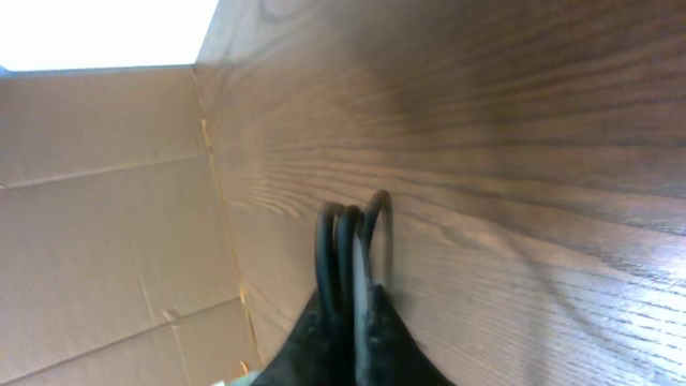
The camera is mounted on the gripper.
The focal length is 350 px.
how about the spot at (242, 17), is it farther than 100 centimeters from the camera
Nope.

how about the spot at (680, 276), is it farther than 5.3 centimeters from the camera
Yep.

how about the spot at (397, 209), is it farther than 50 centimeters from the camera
Nope.

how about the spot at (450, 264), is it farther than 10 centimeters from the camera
Yep.

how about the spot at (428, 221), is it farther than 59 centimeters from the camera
Nope.

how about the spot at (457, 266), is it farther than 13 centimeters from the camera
Yep.

